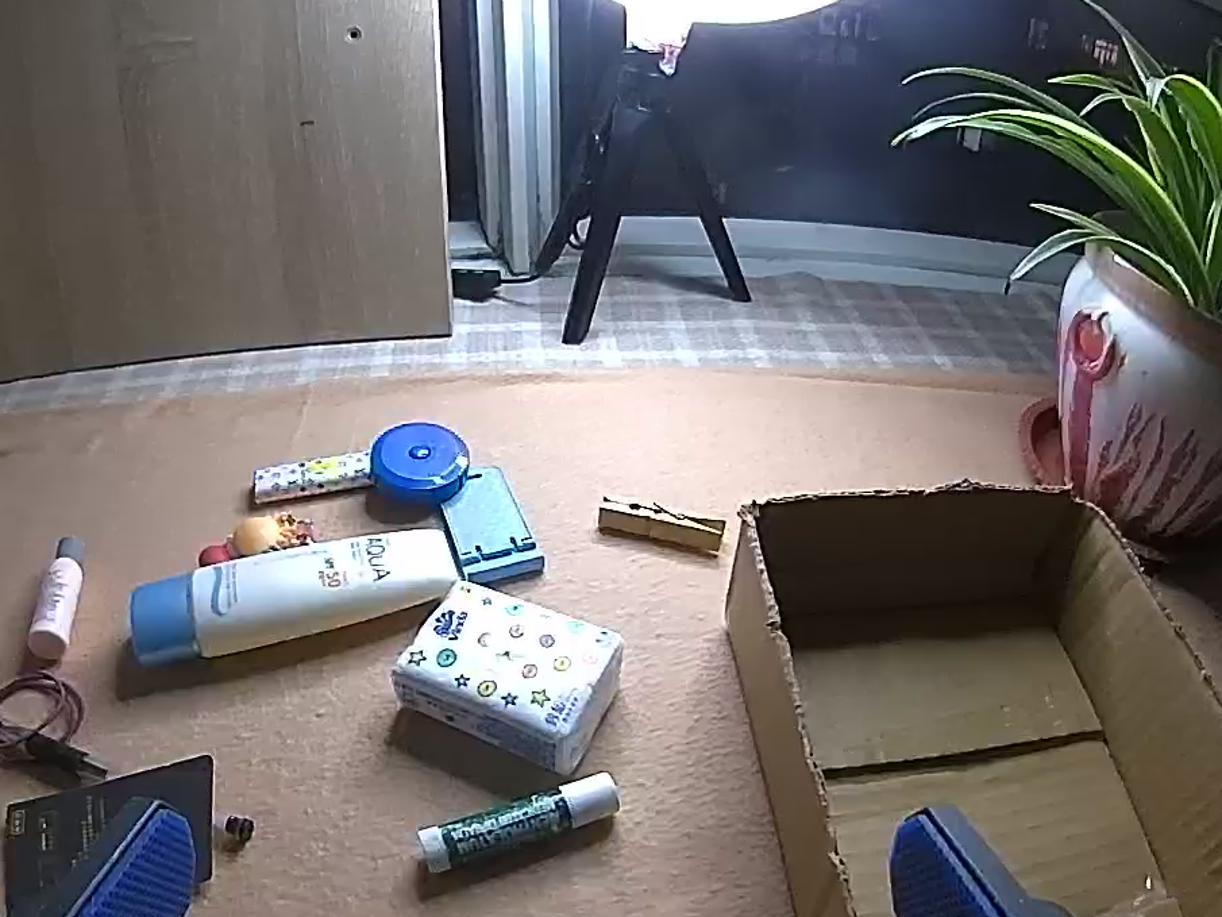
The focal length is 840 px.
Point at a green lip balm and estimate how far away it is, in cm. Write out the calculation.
Position in the image: (519, 823)
Edge pixels: (423, 855), (617, 793)
Apparent span = sqrt((617 - 423)^2 + (855 - 793)^2) = 204 px
Real span ≈ 7.1 cm
Distance from the camera = focal length * real span / apparent span = 840 * 7.1 / 204 = 29.2 cm
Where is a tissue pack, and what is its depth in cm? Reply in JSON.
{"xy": [512, 674], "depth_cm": 30.6}
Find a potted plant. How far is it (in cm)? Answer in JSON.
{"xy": [1178, 401], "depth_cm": 30.1}
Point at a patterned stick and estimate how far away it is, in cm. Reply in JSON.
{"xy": [309, 478], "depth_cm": 42.1}
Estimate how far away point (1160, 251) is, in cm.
31.6
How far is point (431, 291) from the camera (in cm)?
52.6
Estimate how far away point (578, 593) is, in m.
0.373
